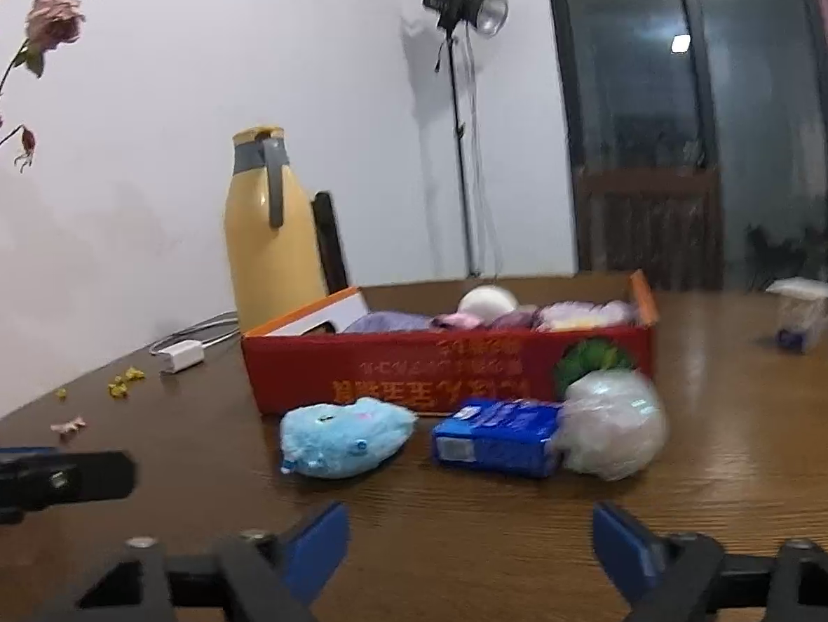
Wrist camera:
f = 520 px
Question: If the arm on the image's left takes whichever of the two is further left, which does it take, the light blue plush toy or the blue tissue pack?
Answer: the light blue plush toy

Question: Considering only the yellow thermos jug and the blue tissue pack, is the yellow thermos jug in the foreground or the background?
Answer: the background

Question: If a hook dragged the yellow thermos jug horizontally until it lined up with the picture's centre, would it move right or left?
Answer: right

Question: If you push the yellow thermos jug toward the centre of the photo, on which side of it are you, right or left?
Answer: left

Question: If the photo is revealed on screen with a downward wipe, which of the yellow thermos jug or the light blue plush toy shows up first?
Answer: the yellow thermos jug

Question: Suppose I flip the picture like a mirror. Where does the light blue plush toy land relative to the blue tissue pack: right or left?
Answer: right

